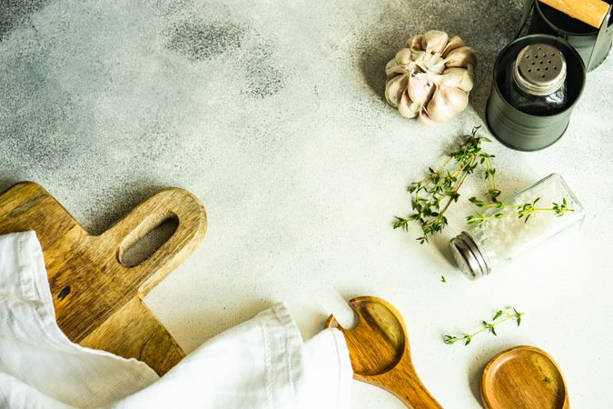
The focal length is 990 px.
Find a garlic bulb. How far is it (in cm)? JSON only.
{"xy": [430, 77], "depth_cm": 65.1}
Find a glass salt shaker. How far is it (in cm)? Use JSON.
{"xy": [515, 228], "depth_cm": 63.4}
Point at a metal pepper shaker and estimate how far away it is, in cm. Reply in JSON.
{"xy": [538, 80], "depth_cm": 60.1}
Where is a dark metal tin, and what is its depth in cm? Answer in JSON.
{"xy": [523, 122], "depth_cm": 63.2}
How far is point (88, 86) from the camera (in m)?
0.707
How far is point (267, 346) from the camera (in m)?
0.609
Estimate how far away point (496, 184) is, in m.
0.666
